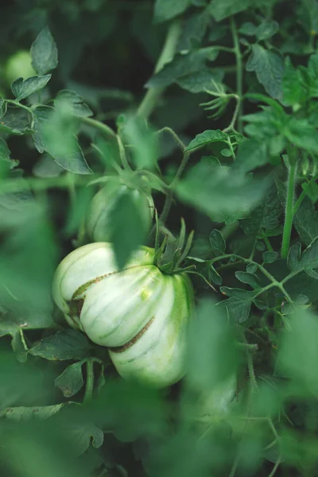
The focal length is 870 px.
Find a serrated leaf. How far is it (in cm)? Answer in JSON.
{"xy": [219, 191], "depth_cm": 42.7}
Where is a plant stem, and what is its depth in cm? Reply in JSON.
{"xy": [238, 75], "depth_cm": 66.9}
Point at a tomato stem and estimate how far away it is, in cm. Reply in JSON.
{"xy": [288, 203], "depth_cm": 52.6}
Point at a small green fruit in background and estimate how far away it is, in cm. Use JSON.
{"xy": [19, 67], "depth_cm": 71.9}
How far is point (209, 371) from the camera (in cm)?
40.1
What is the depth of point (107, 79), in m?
0.848
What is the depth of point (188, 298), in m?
0.566
